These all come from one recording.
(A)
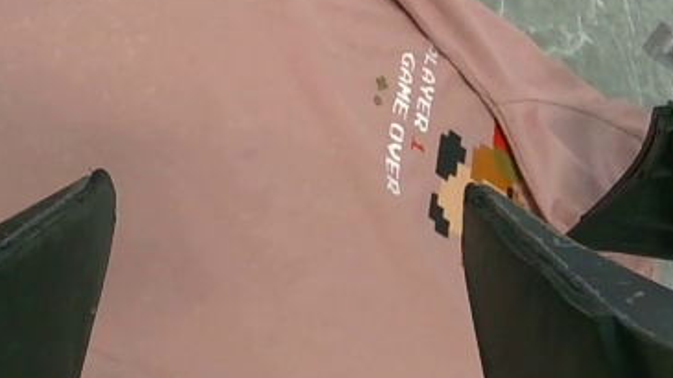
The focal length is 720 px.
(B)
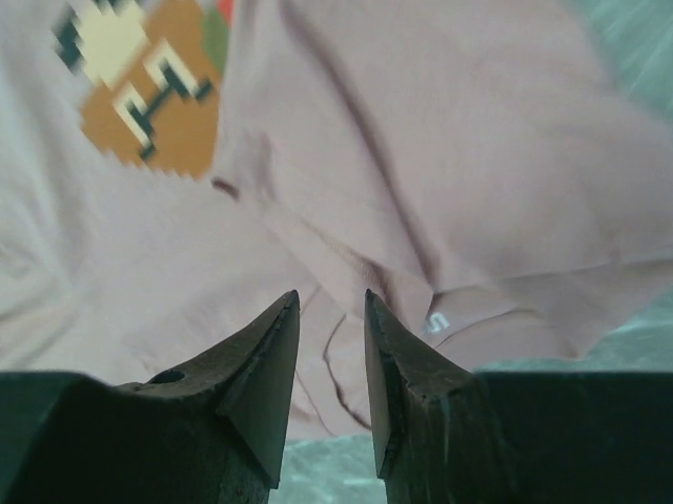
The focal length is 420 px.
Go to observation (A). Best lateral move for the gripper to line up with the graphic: right.
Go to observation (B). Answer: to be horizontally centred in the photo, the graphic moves right.
